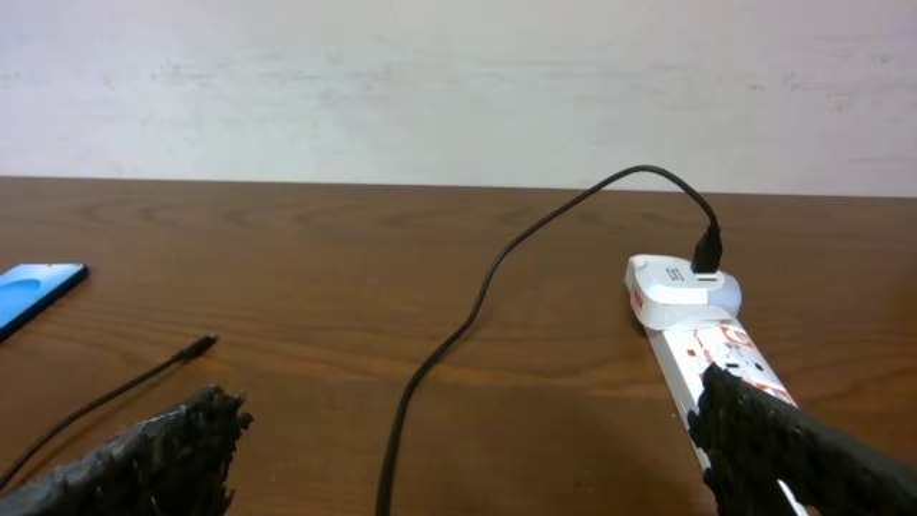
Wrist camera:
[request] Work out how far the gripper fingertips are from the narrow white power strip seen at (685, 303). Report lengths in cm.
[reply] 27.0
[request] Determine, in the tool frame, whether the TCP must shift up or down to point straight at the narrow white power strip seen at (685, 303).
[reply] down
